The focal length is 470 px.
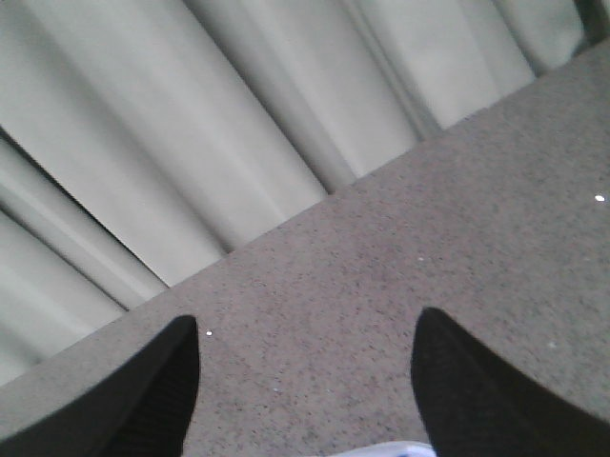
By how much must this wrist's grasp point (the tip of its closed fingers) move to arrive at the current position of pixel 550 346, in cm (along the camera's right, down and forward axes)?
(16.3, 5.4, 20.1)

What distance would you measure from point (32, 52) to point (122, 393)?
0.557 metres

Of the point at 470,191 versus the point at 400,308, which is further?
the point at 470,191

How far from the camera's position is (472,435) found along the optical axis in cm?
8.2

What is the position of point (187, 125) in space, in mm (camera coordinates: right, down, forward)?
(-152, -117, 586)

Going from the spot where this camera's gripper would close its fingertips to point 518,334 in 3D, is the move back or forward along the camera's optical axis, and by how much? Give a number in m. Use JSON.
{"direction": "forward", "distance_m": 0.220}

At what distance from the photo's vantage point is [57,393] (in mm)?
626

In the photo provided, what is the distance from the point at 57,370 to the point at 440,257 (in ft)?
1.866

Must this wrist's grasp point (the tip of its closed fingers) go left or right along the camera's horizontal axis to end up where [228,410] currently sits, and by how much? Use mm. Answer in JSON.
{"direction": "left", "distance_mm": 75}

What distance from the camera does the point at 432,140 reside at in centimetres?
59.6

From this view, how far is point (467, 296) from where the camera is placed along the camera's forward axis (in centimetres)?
38.4

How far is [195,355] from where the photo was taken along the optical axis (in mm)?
106

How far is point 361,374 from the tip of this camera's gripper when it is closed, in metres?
0.288

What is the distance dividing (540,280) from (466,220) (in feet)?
0.350

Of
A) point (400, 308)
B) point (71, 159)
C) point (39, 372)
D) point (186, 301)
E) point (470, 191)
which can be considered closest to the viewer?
point (400, 308)

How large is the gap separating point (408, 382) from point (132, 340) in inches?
16.17

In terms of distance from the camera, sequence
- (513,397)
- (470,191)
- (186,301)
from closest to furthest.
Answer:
1. (513,397)
2. (470,191)
3. (186,301)

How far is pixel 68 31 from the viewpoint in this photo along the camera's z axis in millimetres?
532

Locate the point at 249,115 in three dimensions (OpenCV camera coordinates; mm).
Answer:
(-72, -126, 571)

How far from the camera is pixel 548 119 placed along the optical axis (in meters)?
0.502

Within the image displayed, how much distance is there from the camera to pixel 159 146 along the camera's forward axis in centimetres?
60.6

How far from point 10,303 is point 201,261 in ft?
0.935

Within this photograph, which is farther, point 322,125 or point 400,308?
point 322,125

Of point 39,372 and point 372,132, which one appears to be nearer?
point 372,132

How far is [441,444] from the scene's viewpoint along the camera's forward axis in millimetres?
98

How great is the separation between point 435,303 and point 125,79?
0.437 meters

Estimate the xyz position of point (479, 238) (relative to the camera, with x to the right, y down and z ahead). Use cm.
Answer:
(15.6, 1.8, 42.6)
